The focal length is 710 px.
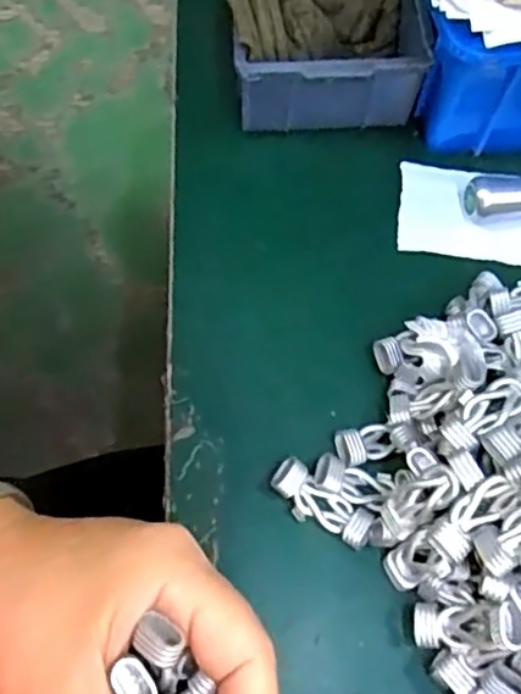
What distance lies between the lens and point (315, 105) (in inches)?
13.89

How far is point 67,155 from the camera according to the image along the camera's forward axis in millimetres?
1244

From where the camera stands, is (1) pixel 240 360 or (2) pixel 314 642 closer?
(2) pixel 314 642

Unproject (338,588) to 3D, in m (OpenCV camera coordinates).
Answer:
(0.031, 0.097, 0.295)

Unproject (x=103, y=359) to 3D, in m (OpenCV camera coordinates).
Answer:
(-0.246, 0.018, 1.115)

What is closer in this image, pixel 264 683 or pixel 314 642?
pixel 264 683

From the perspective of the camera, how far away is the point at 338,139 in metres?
0.377

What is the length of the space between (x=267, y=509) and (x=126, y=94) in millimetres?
1122

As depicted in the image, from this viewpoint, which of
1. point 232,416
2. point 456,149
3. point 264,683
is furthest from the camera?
point 456,149

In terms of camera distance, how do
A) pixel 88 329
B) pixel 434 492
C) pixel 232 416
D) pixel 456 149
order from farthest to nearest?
pixel 88 329 > pixel 456 149 > pixel 232 416 > pixel 434 492

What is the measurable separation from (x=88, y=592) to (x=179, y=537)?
3.0 centimetres

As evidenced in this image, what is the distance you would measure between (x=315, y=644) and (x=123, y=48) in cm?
127.1

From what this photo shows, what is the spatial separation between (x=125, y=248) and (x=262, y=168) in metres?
0.824

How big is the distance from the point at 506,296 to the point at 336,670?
0.572 feet

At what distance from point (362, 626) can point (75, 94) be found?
119.8cm

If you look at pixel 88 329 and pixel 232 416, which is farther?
pixel 88 329

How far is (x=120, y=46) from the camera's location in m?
1.325

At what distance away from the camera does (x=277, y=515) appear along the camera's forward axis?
11.88 inches

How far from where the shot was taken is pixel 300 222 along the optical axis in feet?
1.185

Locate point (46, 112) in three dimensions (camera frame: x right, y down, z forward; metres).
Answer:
(-0.385, -0.422, 1.256)

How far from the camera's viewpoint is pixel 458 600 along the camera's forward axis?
0.278m

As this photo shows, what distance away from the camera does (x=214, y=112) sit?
37.1 cm

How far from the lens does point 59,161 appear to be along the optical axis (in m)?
1.241
